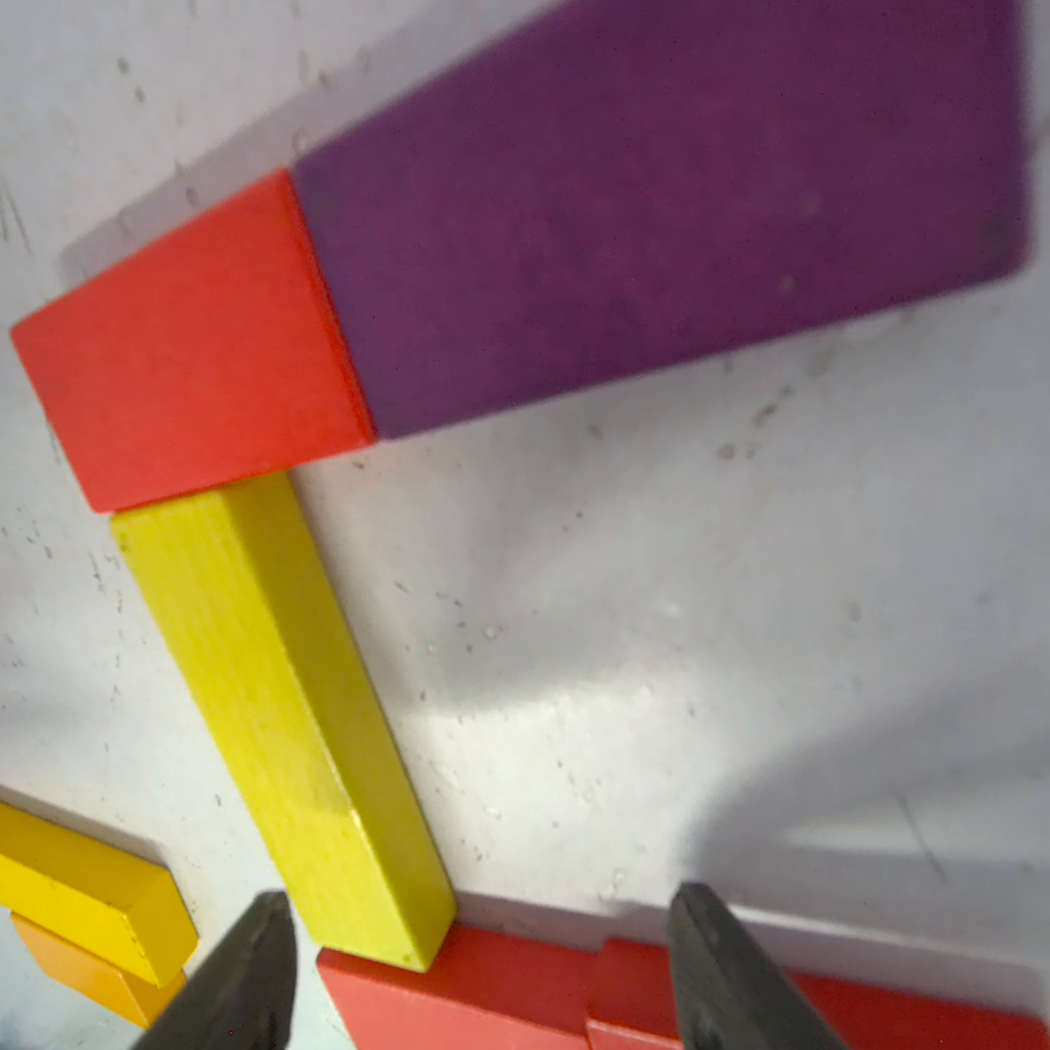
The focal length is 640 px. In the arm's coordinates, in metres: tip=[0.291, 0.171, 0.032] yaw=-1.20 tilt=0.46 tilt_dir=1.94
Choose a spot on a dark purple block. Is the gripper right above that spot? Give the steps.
Dark purple block: pixel (682, 180)
Going straight down, the gripper lands at: (532, 823)
Gap right in the image ≈ 0.016 m
Gap up in the image ≈ 0.090 m
Image right, in the arm's axes = (cos(yaw), sin(yaw)) = (cos(-1.20), sin(-1.20)) = (0.362, -0.932)
Image up, in the arm's axes = (-sin(yaw), cos(yaw)) = (0.932, 0.362)
Move = gap right × image right + gap up × image up = 0.016 × (0.362, -0.932) + 0.090 × (0.932, 0.362) = (0.090, 0.018) m
New position = tip + move = (0.291, 0.171) + (0.090, 0.018) = (0.381, 0.189) m
Length of the move = √(0.090² + 0.018²) = 0.092 m
Lined up (within 0.02 m)? 0.092 ≥ 0.02, so no
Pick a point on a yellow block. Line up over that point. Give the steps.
Yellow block: pixel (225, 561)
Going straight down, the gripper lands at: (532, 823)
Gap right in the image ≈ -0.044 m
Gap up in the image ≈ 0.045 m
Image right, in the arm's axes = (cos(yaw), sin(yaw)) = (cos(-1.20), sin(-1.20)) = (0.362, -0.932)
Image up, in the arm's axes = (-sin(yaw), cos(yaw)) = (0.932, 0.362)
Move = gap right × image right + gap up × image up = -0.044 × (0.362, -0.932) + 0.045 × (0.932, 0.362) = (0.026, 0.057) m
New position = tip + move = (0.291, 0.171) + (0.026, 0.057) = (0.317, 0.228) m
Length of the move = √(0.026² + 0.057²) = 0.063 m
Lined up to begin with (within 0.02 m)? 0.063 ≥ 0.02, so no
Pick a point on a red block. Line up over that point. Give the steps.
Red block: pixel (472, 1025)
Going straight down, the gripper lands at: (532, 823)
Gap right in the image ≈ -0.004 m
Gap up in the image ≈ -0.035 m
Image right, in the arm's axes = (cos(yaw), sin(yaw)) = (cos(-1.20), sin(-1.20)) = (0.362, -0.932)
Image up, in the arm's axes = (-sin(yaw), cos(yaw)) = (0.932, 0.362)
Move = gap right × image right + gap up × image up = -0.004 × (0.362, -0.932) + (-0.035) × (0.932, 0.362) = (-0.034, -0.009) m
New position = tip + move = (0.291, 0.171) + (-0.034, -0.009) = (0.257, 0.162) m
Length of the move = √((-0.034)² + (-0.009)²) = 0.035 m
Lined up to begin with (within 0.02 m)? 0.035 ≥ 0.02, so no
